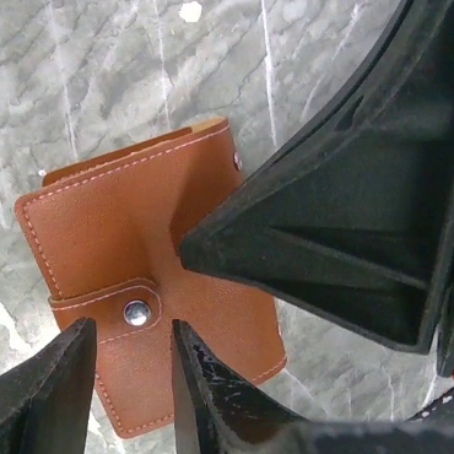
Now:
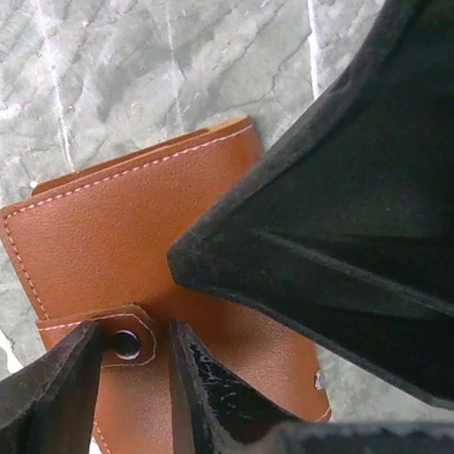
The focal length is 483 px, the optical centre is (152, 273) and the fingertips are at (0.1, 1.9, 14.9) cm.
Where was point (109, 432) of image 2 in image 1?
[113, 393]
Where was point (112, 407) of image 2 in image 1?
[117, 371]
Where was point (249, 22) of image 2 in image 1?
[222, 43]
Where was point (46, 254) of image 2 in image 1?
[61, 237]
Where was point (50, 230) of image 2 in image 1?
[66, 214]
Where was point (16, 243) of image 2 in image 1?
[34, 227]
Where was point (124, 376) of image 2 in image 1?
[129, 342]
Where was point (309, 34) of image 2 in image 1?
[265, 56]
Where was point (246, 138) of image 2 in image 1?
[225, 134]
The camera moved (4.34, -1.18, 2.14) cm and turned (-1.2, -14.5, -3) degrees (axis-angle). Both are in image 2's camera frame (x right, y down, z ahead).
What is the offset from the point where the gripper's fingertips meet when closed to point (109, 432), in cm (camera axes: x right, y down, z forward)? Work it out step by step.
Same point in image 1: (113, 393)
Lens distortion: small
Without the rotation = (113, 393) rotated by (1.2, 14.5, 3) degrees = (230, 384)
Disparity in x = 230 - 109 = 121 px
Pixels from centre = 230 - 152 = 78 px
Depth = (focal length * move right - pixels from centre * move ahead) / disparity = (483 * 4.34 - 78 * 2.14) / 121 = (2096.22 - 166.92) / 121 = 1929.3 / 121 = 15.9 cm
Right of the camera = (x - centre x) * depth / focal length = (109 - 152) * 15.9 / 483 = -1.4 cm
Down from the camera = (y - centre y) * depth / focal length = (432 - 273) * 15.9 / 483 = 5.2 cm
Offset = (right, down, depth) - fingertips = (-1.4, 5.2, 15.9) - (0.1, 1.9, 14.9) = (-1.5, 3.3, 1.0) cm
Between the fingers? no
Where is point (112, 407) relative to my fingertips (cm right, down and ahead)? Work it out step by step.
Same point in image 1: (117, 371)
Lens distortion: small
Without the rotation = (117, 371) rotated by (1.2, 14.5, 3) degrees = (235, 363)
Disparity in x = 235 - 112 = 123 px
Pixels from centre = 235 - 152 = 83 px
Depth = (focal length * move right - pixels from centre * move ahead) / disparity = (483 * 4.34 - 83 * 2.14) / 123 = (2096.22 - 177.62) / 123 = 1918.6 / 123 = 15.6 cm
Right of the camera = (x - centre x) * depth / focal length = (112 - 152) * 15.6 / 483 = -1.3 cm
Down from the camera = (y - centre y) * depth / focal length = (407 - 273) * 15.6 / 483 = 4.3 cm
Offset = (right, down, depth) - fingertips = (-1.3, 4.3, 15.6) - (0.1, 1.9, 14.9) = (-1.4, 2.4, 0.7) cm
Between the fingers? no
